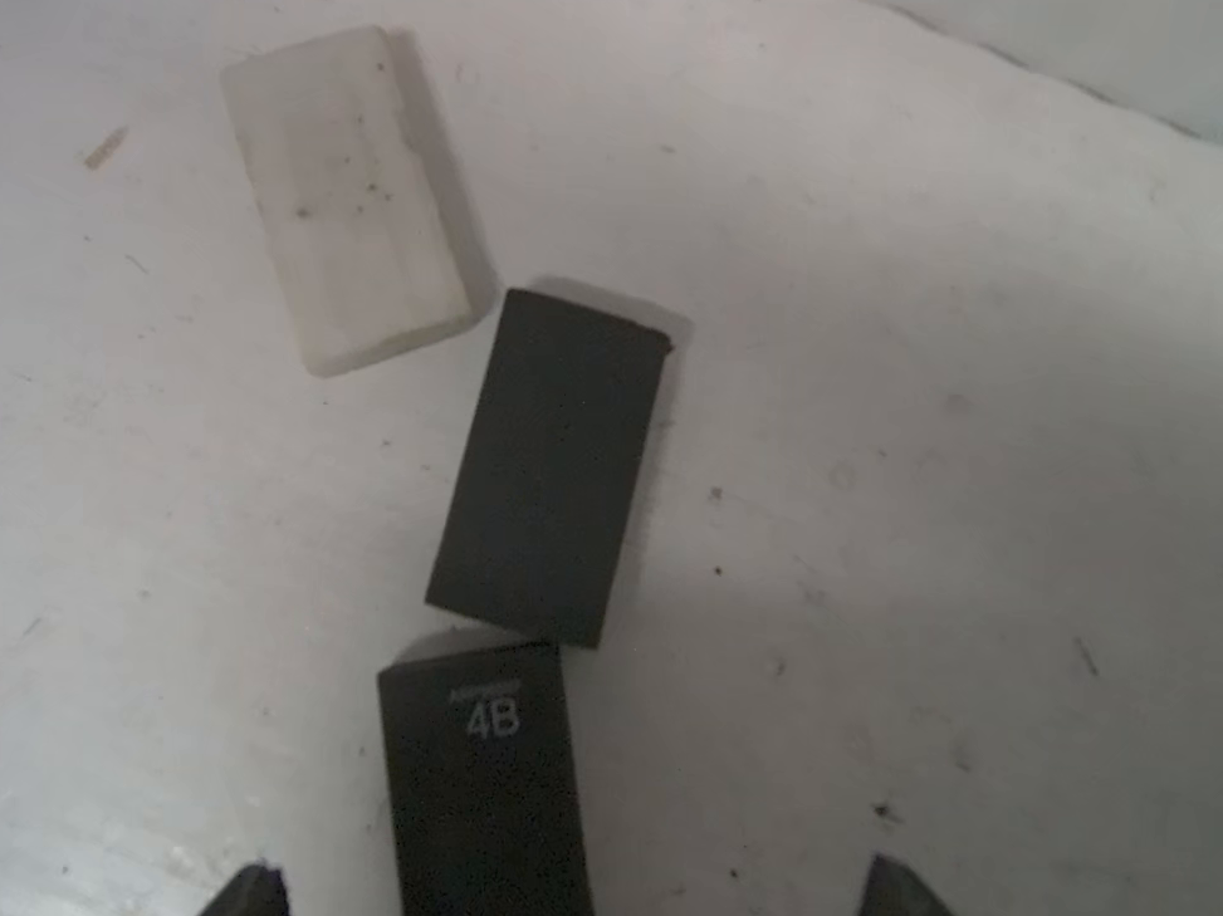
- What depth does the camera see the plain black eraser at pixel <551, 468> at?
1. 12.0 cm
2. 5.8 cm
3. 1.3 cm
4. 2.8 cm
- 1
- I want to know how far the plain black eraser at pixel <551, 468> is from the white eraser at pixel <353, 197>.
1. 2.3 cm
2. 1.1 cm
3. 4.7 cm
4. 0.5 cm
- 3
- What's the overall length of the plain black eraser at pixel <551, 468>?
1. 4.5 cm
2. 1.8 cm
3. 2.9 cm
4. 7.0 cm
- 1
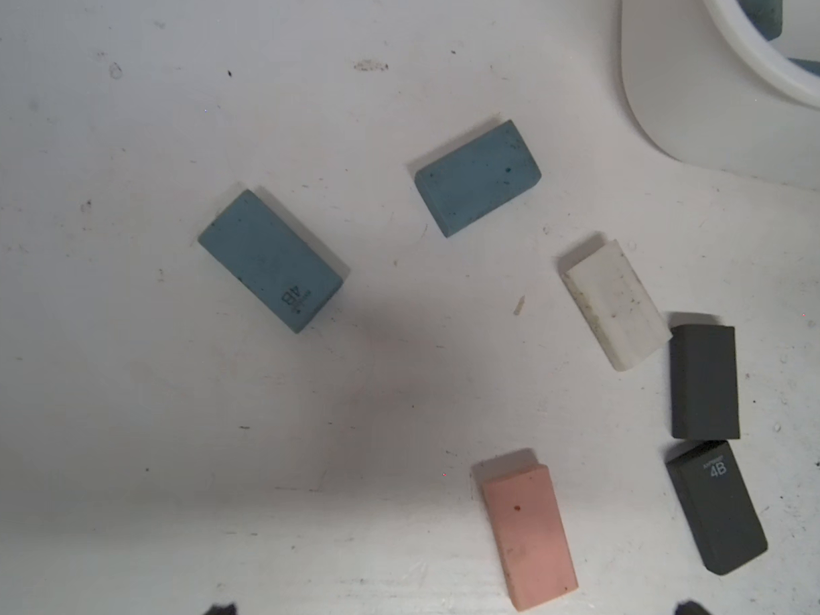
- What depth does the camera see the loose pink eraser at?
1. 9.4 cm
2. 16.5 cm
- 2
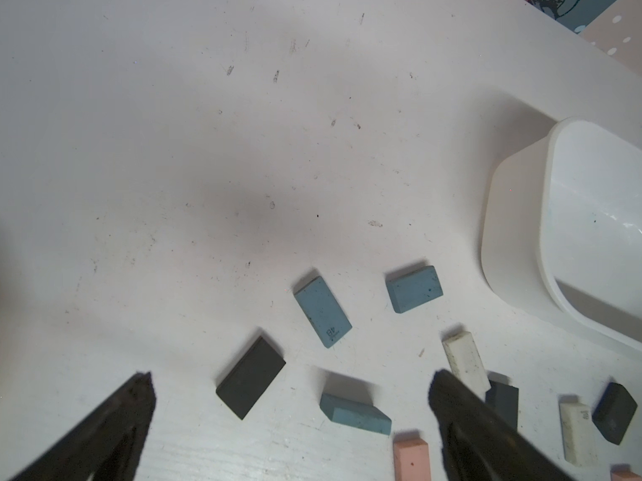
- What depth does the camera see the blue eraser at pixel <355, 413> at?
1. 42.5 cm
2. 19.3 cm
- 2
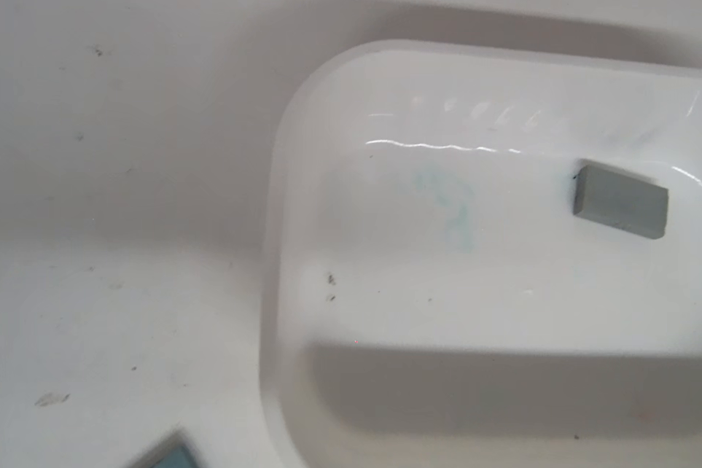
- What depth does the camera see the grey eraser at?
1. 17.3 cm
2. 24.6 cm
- 2
